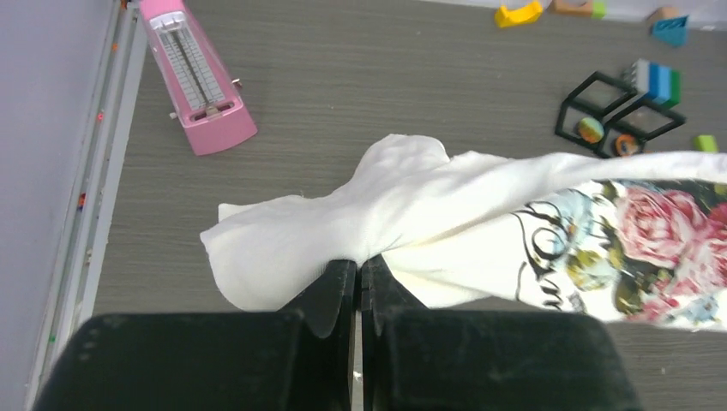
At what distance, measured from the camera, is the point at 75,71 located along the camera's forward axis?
52.1 cm

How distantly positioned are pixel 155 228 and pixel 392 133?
353 millimetres

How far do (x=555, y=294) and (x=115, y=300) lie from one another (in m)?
0.484

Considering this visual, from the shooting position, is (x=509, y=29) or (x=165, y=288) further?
(x=509, y=29)

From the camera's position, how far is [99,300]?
0.447 metres

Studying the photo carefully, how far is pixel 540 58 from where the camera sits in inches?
25.17

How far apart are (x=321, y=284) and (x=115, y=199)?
19.77 inches

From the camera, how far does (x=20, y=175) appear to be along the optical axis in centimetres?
43.1

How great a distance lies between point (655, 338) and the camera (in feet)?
1.691

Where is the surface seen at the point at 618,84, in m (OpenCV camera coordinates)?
(0.377, -0.181, 0.541)

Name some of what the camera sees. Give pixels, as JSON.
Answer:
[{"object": "cloth", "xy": [360, 215]}]

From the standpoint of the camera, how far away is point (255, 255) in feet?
0.499

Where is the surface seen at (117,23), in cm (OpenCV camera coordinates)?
(-39.5, -29.5, 59.0)

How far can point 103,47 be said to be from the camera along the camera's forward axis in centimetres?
57.6

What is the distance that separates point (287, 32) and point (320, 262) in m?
0.557

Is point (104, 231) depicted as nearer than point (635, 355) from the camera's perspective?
Yes

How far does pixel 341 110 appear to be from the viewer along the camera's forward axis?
0.563m

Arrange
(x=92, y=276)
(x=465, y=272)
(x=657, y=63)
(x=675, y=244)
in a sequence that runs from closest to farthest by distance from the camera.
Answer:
(x=465, y=272)
(x=675, y=244)
(x=92, y=276)
(x=657, y=63)
